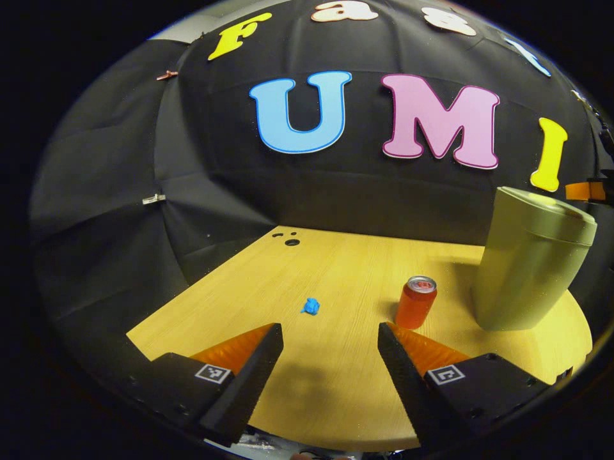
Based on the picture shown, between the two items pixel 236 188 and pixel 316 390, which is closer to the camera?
pixel 316 390

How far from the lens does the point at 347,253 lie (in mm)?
615

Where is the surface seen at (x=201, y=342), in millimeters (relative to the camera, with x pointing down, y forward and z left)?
(237, 298, 208)

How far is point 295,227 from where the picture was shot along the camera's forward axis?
82.9 centimetres

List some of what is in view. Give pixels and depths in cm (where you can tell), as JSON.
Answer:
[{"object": "pale green bin", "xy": [528, 268]}, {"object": "small blue crumpled paper", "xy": [311, 306], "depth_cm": 38.5}, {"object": "wooden table", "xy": [333, 383], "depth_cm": 22.0}, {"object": "orange pop can", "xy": [416, 302], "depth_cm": 28.4}]

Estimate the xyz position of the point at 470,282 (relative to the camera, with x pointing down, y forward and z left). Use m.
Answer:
(0.155, 0.398, -0.428)

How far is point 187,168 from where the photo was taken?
2.341ft

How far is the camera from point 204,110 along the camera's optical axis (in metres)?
0.621

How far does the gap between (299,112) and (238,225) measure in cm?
54.6

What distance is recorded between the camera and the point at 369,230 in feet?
2.229

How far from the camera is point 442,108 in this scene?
368 mm

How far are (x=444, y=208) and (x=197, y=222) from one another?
926 millimetres

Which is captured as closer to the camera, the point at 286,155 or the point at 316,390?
the point at 316,390

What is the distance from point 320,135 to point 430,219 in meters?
0.458

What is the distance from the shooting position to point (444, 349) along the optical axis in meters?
0.082

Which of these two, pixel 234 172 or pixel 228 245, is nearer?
pixel 234 172

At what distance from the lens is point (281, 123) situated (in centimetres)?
57.1

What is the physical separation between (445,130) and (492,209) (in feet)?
1.060
